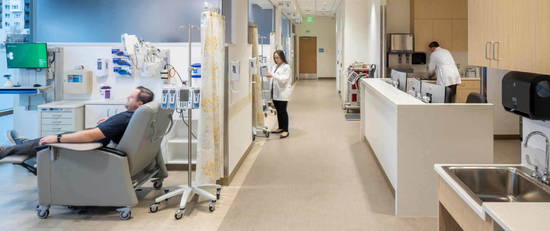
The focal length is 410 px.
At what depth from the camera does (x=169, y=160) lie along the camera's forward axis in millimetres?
4941

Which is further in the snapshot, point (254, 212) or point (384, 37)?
point (384, 37)

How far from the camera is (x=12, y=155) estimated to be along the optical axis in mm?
3758

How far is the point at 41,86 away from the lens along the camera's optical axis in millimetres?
5086

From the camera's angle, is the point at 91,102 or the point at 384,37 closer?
the point at 91,102

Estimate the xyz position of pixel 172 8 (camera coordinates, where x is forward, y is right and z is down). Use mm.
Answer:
(6477, -1640, -1700)

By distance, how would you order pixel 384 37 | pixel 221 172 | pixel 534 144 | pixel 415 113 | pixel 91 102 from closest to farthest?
pixel 534 144, pixel 415 113, pixel 221 172, pixel 91 102, pixel 384 37

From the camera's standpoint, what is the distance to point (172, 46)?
16.0ft

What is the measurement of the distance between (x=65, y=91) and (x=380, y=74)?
597cm

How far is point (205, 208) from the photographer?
146 inches

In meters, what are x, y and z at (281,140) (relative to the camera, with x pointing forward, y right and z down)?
(6.69, 0.11, 0.42)

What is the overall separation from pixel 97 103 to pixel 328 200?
2940 mm

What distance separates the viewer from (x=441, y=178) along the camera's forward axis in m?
2.17

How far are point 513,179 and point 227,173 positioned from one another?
284cm

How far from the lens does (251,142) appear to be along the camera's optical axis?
600 cm

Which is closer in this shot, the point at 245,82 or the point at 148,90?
the point at 148,90

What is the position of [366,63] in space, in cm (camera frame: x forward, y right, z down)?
(1045, 234, -134)

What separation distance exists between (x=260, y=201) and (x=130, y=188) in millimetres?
1175

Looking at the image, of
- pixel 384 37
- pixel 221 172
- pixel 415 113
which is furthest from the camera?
pixel 384 37

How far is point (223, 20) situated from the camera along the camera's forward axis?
4.01 metres

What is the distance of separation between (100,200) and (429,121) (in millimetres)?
2817

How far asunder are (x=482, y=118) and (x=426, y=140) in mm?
468

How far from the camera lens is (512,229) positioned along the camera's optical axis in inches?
53.6
